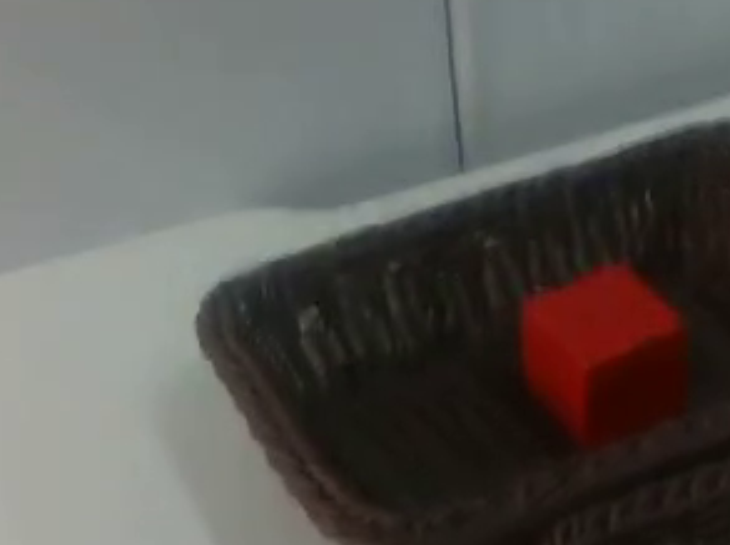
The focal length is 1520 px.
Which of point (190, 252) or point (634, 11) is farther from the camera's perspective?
point (634, 11)

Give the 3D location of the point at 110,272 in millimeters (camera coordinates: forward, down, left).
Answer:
(799, 1, 130)

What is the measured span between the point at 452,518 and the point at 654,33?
44.3cm

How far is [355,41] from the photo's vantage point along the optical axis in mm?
812

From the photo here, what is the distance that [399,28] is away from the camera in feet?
2.682

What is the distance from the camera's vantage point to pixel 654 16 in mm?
873

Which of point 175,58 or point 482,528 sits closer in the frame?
point 482,528

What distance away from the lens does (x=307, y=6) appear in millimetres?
792

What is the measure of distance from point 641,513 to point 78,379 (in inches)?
12.10

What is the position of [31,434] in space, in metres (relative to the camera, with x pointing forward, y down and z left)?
(0.695, 0.073, 0.149)

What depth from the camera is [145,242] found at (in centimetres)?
81.8

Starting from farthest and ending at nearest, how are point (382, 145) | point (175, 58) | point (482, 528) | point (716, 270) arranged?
point (382, 145), point (175, 58), point (716, 270), point (482, 528)

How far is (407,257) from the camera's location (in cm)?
67.4

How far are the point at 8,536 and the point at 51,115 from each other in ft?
0.745

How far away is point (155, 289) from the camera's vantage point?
2.564ft

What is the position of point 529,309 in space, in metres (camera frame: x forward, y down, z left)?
(0.617, 0.015, -0.066)

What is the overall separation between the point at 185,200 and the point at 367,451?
24.0 cm

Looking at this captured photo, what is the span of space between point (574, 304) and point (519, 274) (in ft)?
0.268

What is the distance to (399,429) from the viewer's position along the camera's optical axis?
646 mm

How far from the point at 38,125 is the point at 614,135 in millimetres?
312

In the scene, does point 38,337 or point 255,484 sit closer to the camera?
point 255,484

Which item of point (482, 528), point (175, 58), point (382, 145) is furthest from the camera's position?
point (382, 145)

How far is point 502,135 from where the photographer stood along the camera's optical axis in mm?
879
